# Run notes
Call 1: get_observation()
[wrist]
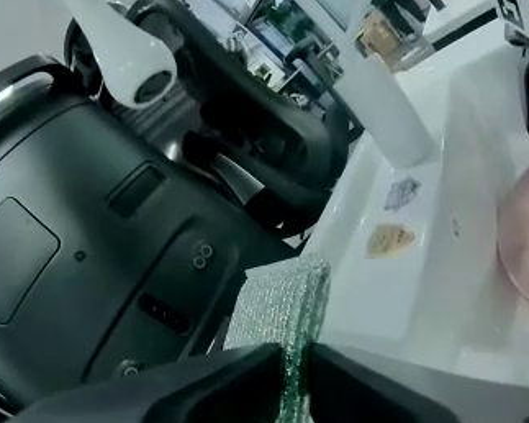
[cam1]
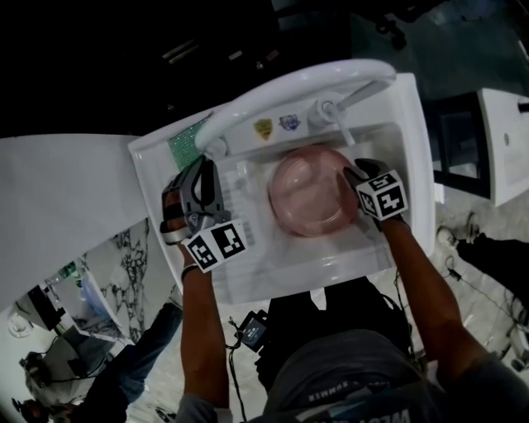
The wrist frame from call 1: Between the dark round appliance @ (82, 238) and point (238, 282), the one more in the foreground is the dark round appliance @ (82, 238).
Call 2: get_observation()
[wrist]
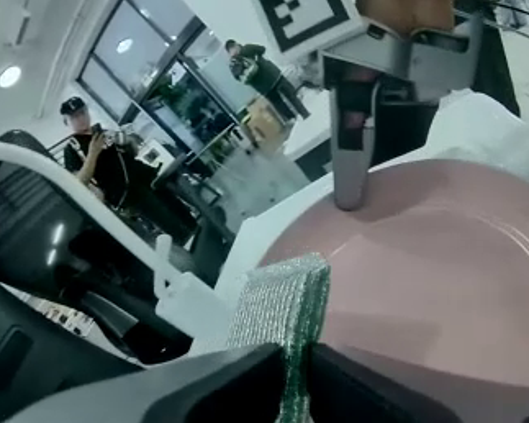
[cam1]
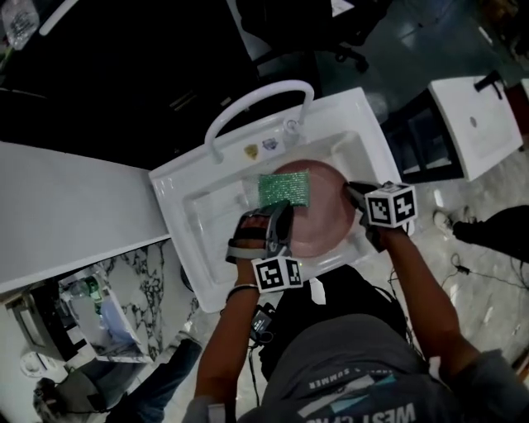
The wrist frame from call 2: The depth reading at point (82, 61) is four thousand five hundred twelve millimetres.
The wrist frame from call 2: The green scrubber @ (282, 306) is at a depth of one hundred ten millimetres.
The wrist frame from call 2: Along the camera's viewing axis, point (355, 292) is one hundred eighty millimetres out.
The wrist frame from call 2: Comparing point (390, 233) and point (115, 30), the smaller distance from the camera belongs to point (390, 233).
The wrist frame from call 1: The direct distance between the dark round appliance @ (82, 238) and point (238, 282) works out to two hundred sixty-three millimetres.
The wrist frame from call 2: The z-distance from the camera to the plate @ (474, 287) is one hundred twenty-three millimetres.
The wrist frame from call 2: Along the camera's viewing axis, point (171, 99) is four thousand eight hundred forty-three millimetres out.
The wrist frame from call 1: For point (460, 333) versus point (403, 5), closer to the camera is point (460, 333).
